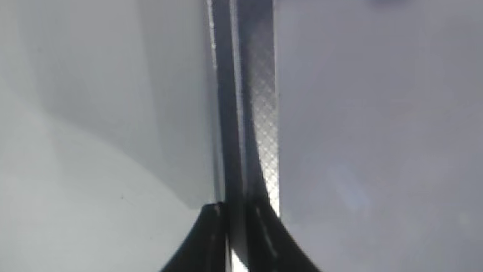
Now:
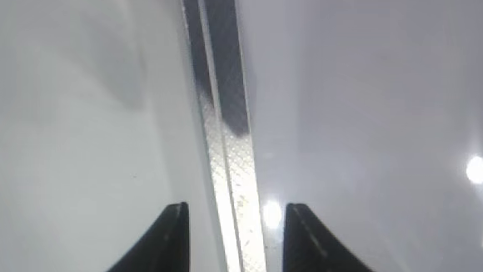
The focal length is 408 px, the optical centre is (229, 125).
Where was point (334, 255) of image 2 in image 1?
on the gripper
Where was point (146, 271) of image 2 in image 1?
on the gripper
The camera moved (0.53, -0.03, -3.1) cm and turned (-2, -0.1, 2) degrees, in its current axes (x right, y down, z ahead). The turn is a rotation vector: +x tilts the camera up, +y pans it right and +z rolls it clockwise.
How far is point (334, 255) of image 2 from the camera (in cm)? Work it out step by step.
Match in image 1: it moves with the camera, so can't triangulate
Estimated depth ~ 8.7 cm
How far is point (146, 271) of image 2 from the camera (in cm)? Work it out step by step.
Match in image 1: it moves with the camera, so can't triangulate
Estimated depth ~ 8.1 cm
